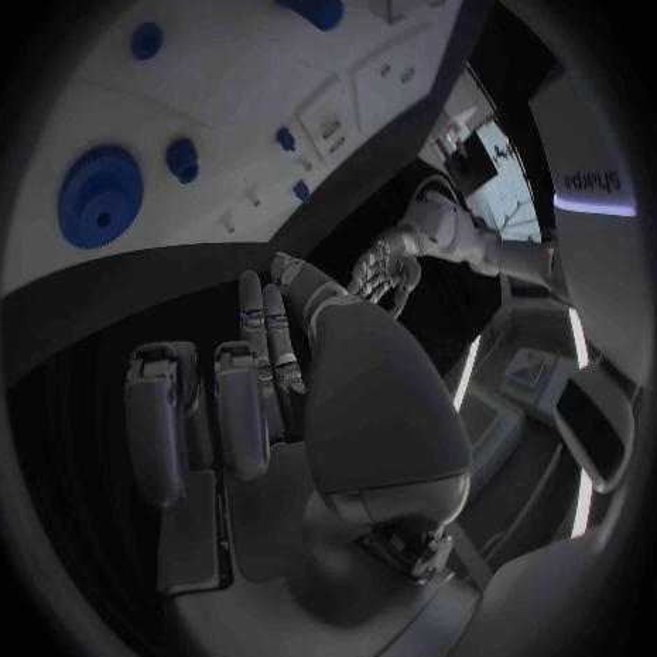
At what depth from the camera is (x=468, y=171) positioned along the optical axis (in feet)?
3.961

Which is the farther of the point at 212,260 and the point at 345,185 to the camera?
the point at 345,185

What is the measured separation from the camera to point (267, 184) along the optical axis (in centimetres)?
20.1

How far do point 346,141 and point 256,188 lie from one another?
0.143m

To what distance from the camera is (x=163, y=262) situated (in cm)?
15.4

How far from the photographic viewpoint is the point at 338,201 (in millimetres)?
454

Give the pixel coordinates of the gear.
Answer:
[98,195]

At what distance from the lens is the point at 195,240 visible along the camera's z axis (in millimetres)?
176

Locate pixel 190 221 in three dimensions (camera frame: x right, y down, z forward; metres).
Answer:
(-0.137, -0.086, 0.146)

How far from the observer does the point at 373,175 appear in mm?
453

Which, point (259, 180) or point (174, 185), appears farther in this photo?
point (259, 180)

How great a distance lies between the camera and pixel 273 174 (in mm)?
193

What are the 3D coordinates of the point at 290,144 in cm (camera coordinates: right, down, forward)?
(-3.5, -14.2, 14.7)

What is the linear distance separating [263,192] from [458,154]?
1937mm

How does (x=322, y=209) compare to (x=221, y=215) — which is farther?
(x=322, y=209)

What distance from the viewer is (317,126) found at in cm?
15.8

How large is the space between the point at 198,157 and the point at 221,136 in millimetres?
22

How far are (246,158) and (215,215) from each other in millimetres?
64
